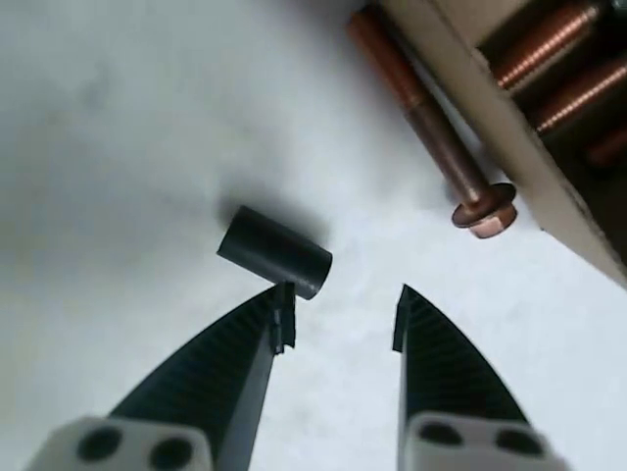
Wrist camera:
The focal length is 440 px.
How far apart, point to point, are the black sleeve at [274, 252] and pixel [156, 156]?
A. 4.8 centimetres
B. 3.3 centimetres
A
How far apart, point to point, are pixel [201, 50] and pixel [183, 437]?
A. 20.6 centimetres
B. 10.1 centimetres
B
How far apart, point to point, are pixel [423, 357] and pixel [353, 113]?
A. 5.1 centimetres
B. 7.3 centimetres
B
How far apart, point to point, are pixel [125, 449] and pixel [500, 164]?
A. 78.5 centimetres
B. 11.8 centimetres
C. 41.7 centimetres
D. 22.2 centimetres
B
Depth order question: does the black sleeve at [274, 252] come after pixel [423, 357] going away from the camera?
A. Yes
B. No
A
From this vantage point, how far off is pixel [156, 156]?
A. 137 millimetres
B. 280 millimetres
A
